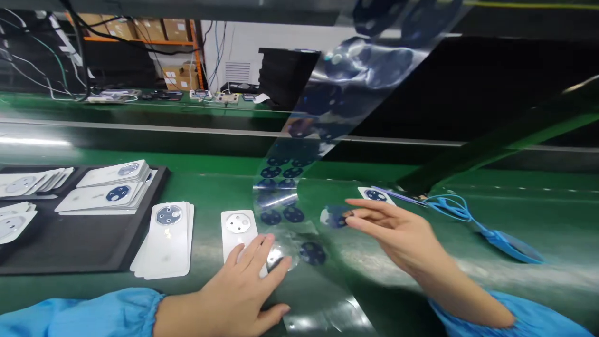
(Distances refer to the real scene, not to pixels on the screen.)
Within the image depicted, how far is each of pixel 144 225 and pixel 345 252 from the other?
41.8 centimetres

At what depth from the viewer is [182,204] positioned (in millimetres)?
274

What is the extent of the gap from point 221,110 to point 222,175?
0.650m

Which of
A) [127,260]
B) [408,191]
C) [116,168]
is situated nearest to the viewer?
[127,260]

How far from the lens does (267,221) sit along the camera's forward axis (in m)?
0.343

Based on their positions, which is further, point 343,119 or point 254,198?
point 254,198

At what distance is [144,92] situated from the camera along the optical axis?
0.670m

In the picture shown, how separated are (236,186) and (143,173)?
24.4 cm

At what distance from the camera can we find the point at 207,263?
233 mm

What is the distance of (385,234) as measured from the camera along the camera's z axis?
0.859 feet

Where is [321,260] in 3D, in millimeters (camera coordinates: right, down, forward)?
(38, 236, 328)

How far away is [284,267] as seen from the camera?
0.262 metres

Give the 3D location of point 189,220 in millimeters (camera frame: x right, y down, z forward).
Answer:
(-224, 150, 262)

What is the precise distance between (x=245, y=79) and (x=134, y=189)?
100.21 inches

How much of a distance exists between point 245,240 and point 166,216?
0.593 ft

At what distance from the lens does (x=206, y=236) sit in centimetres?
26.0

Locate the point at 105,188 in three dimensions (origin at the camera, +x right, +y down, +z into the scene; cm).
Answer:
(-43.4, 6.2, 21.2)

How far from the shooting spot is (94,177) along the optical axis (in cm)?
21.5

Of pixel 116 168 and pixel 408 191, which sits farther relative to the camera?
pixel 408 191

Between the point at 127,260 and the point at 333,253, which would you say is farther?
the point at 333,253

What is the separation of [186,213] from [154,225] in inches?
2.75

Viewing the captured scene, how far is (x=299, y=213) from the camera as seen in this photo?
0.393 m

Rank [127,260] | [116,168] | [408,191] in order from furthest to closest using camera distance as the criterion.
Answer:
[408,191] > [116,168] > [127,260]
